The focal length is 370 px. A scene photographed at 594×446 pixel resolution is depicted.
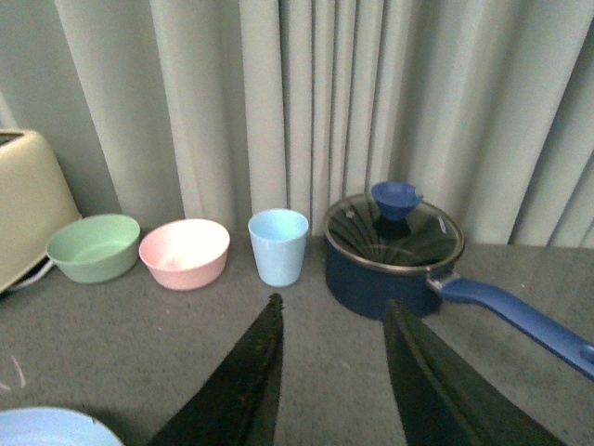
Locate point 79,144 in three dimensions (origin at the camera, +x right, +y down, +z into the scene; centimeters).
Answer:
(-32.7, -12.5, 55.0)

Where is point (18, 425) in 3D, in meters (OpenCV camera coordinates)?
(-0.223, 0.158, 0.293)

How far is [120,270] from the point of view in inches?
19.51

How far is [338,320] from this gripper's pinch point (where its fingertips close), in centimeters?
35.0

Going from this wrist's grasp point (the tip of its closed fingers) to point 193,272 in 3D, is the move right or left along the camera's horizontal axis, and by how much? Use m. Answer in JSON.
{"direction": "left", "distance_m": 0.136}

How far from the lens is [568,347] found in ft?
0.93

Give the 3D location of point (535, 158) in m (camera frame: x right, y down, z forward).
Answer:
(0.321, -0.093, 0.492)

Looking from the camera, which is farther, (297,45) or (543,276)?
(543,276)

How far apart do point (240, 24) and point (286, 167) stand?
0.623ft

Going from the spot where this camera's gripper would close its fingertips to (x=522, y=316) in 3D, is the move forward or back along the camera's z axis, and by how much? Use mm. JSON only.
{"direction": "forward", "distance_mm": 214}

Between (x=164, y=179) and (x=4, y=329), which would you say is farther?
(x=164, y=179)

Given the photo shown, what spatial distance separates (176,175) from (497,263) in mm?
505

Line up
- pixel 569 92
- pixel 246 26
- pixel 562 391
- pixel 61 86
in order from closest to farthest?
1. pixel 562 391
2. pixel 246 26
3. pixel 569 92
4. pixel 61 86

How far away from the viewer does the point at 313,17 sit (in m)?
0.42

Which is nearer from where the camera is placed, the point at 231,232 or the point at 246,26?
the point at 246,26

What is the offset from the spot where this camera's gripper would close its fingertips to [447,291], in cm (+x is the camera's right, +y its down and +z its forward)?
(14.5, 4.2, 27.4)

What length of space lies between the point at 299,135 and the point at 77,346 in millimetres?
362

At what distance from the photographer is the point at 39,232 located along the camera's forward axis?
0.50 metres

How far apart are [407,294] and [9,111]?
1.877ft

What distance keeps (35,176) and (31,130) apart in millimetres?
78

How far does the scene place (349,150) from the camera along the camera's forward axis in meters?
0.51

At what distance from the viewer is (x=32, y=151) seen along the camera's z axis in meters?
0.48

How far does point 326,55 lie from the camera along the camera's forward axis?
0.43 m

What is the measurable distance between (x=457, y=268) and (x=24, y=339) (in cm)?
55.5

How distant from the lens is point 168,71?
0.45m

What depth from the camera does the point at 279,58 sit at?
0.44m

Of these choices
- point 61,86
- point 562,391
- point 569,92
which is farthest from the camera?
point 61,86
